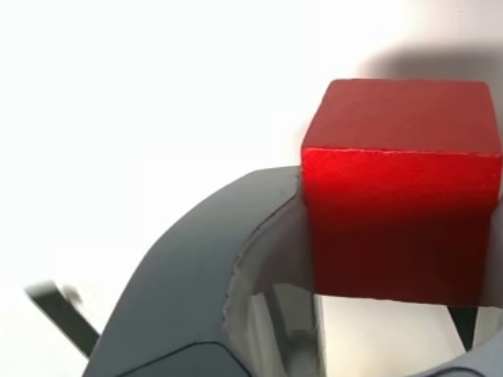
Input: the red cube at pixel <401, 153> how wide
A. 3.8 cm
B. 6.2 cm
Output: A
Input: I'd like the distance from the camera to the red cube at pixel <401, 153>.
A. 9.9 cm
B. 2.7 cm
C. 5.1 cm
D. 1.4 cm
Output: A
